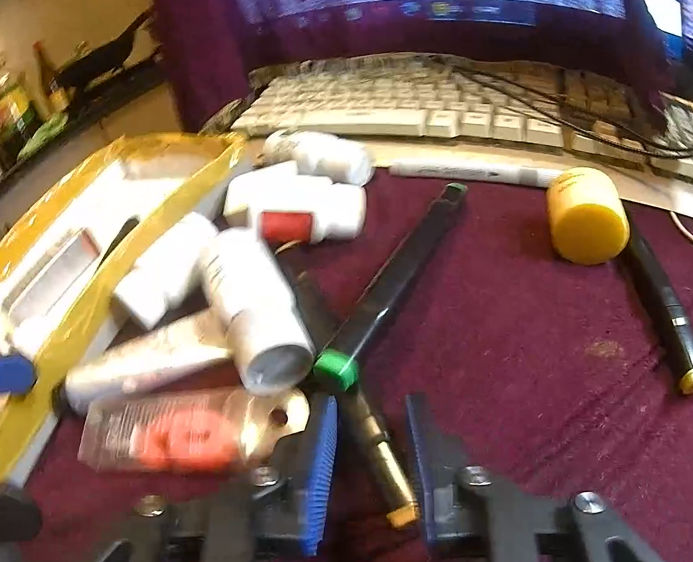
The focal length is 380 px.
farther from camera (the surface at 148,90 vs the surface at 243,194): The surface at 148,90.
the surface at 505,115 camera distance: 0.24m.
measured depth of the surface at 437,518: 0.06m.
